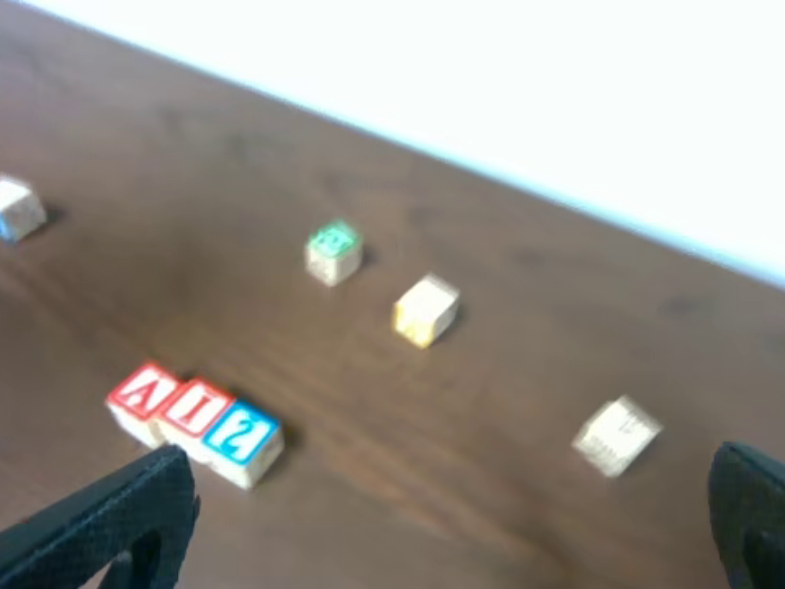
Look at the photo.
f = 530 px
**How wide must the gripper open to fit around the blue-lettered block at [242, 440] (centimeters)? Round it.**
4

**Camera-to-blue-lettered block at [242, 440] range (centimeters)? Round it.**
28

